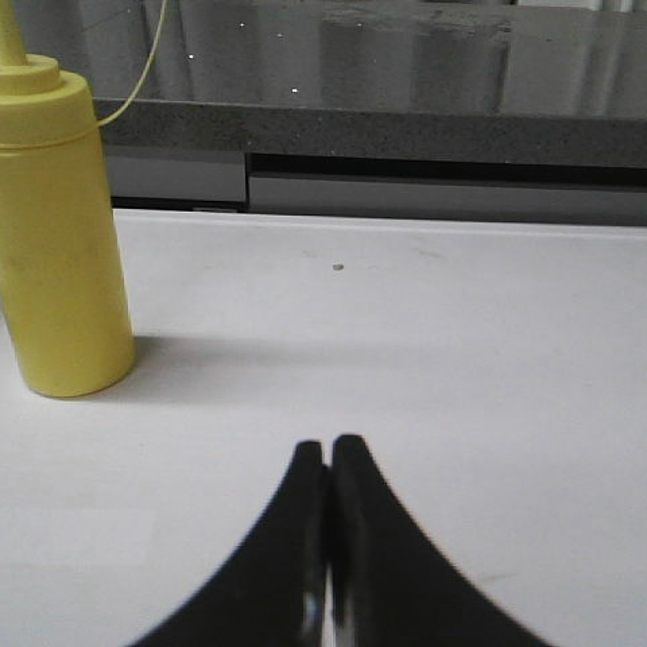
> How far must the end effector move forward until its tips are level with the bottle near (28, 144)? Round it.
8 inches
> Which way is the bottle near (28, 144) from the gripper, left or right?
left
